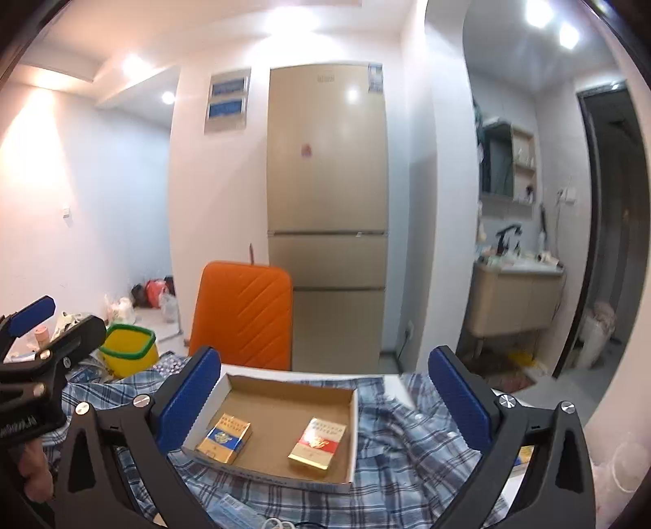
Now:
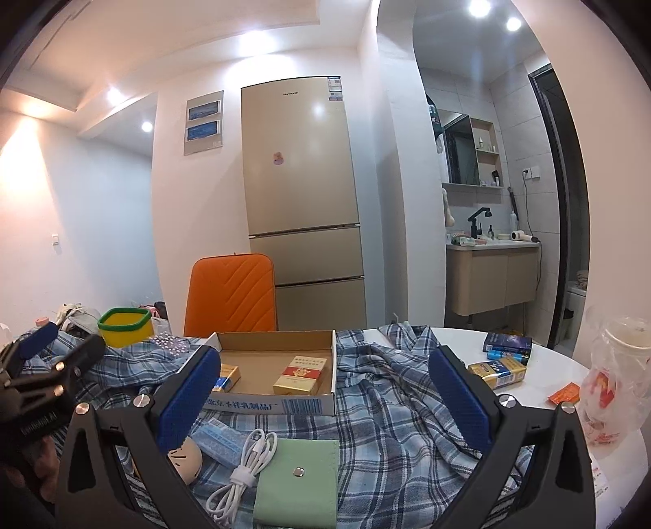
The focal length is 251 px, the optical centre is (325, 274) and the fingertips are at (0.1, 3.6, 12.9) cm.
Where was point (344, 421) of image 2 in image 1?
[357, 506]
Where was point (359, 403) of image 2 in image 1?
[374, 481]
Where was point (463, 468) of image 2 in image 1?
out of view
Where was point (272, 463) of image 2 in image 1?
out of view
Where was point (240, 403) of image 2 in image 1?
[254, 476]
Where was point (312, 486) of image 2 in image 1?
out of view
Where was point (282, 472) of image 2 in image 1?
out of view
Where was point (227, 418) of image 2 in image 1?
[239, 484]
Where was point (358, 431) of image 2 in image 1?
[370, 518]
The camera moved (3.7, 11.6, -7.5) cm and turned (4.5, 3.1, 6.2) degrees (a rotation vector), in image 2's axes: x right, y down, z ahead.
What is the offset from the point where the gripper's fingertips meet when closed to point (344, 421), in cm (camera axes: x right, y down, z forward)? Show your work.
Same point in image 1: (357, 506)
Lens distortion: too large to triangulate
Estimated depth ≈ 25.3 cm
Right of the camera ≈ 2.2 cm
Down from the camera ≈ 16.9 cm
Offset = (right, down, depth) - fingertips = (2.2, 16.9, 25.3) - (0.1, 3.6, 12.9) = (2.1, 13.3, 12.4) cm
Is that point where the fingertips would close? no
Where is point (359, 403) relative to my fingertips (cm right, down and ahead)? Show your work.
Same point in image 1: (374, 481)
Lens distortion: too large to triangulate
Estimated depth ≈ 30.2 cm
Right of the camera ≈ 4.6 cm
Down from the camera ≈ 17.3 cm
Offset = (right, down, depth) - fingertips = (4.6, 17.3, 30.2) - (0.1, 3.6, 12.9) = (4.5, 13.7, 17.3) cm
Is that point where the fingertips would close? no
